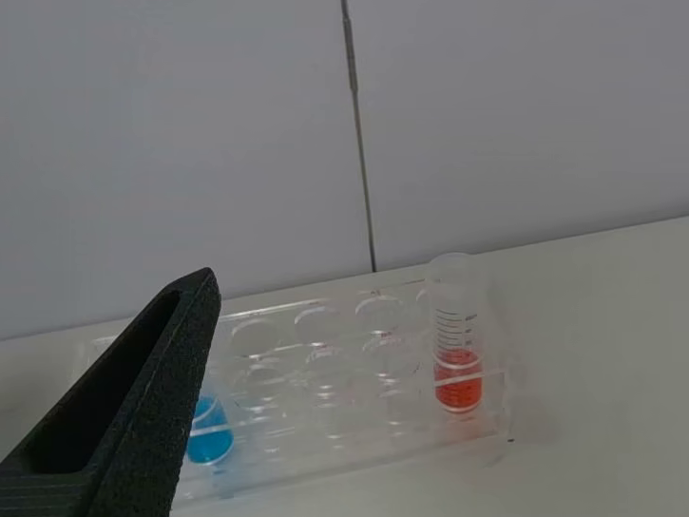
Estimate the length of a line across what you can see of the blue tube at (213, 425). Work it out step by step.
Actual size ~ 3.8 cm
Opposite edges: (206, 465), (219, 401)
Size in pixels = sqrt((219 - 206)**2 + (465 - 401)**2) = 65 px
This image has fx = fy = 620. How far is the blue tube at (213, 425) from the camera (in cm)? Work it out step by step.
Distance from the camera = focal length * actual size / size in pixels = 620 * 3.8 / 65 = 36.2 cm
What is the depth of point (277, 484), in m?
0.380
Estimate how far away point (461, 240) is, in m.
0.517
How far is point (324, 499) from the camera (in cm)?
37.1
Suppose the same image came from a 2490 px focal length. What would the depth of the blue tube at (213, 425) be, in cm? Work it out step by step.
Distance from the camera = focal length * actual size / size in pixels = 2490 * 3.8 / 65 = 145.6 cm
